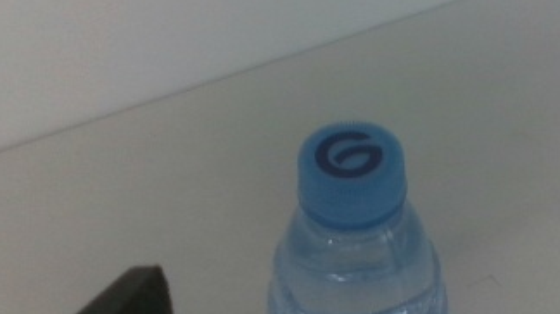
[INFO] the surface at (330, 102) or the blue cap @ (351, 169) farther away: the surface at (330, 102)
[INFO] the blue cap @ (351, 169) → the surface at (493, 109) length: 11 inches
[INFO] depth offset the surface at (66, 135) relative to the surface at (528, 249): 4 inches
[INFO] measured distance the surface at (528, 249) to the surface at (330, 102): 6 inches
